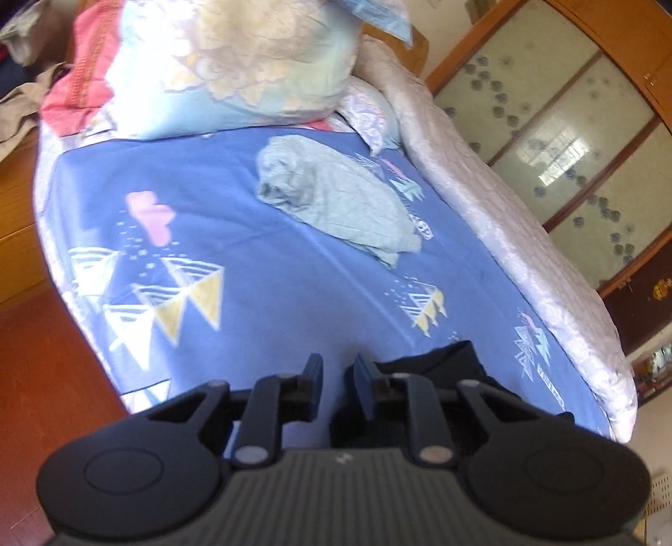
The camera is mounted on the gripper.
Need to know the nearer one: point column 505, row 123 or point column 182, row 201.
point column 182, row 201

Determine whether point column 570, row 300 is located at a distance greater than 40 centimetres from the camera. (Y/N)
Y

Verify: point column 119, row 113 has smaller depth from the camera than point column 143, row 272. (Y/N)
N

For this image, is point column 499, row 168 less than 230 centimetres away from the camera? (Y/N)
Y

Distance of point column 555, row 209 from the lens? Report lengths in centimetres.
166.6

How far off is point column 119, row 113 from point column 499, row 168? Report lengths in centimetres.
206.2

